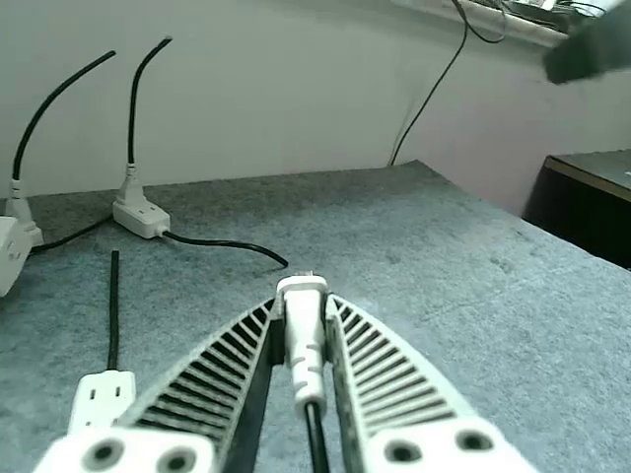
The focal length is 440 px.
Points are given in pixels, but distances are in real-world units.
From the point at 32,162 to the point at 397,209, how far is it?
0.473 m

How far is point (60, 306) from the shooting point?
1.090 feet

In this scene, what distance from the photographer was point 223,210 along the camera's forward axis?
0.552m

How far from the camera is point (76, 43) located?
1.387ft

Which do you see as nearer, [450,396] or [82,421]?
[450,396]

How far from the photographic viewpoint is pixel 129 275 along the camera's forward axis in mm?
386

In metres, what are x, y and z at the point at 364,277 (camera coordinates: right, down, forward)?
(0.051, 0.041, 0.465)

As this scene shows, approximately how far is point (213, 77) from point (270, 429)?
406mm

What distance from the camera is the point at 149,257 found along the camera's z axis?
41.9cm

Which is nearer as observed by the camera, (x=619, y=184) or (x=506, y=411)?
(x=506, y=411)

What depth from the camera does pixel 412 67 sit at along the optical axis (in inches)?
27.46

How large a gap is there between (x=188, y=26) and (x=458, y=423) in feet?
1.654

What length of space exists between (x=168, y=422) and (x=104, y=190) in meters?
0.503

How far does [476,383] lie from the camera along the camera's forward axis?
13.56 inches

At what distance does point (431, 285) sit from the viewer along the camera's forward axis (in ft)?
1.568

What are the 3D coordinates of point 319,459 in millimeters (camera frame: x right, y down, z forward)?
(1, 47, 94)

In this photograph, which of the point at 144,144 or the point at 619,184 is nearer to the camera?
the point at 144,144

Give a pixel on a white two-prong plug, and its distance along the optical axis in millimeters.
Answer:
[302, 341], 120 millimeters
